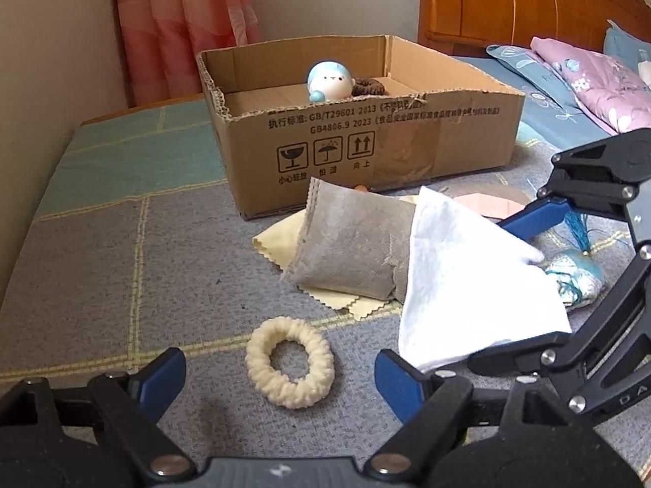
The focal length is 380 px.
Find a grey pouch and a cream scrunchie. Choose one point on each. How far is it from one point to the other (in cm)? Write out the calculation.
Grey pouch: at (350, 245), depth: about 19.7 cm
Cream scrunchie: at (294, 396), depth: about 15.6 cm
Offset across the image: about 7.4 cm
Depth offset = 19.7 - 15.6 = 4.1 cm
Distance = sqrt(offset across the image^2 + depth offset^2) = sqrt(7.4^2 + 4.1^2) = 8.5 cm
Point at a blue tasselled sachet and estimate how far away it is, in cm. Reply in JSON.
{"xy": [579, 275], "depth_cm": 17.2}
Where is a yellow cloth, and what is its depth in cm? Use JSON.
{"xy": [279, 239], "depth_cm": 21.4}
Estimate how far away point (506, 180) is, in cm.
28.1
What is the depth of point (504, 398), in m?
0.081
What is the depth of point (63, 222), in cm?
27.2
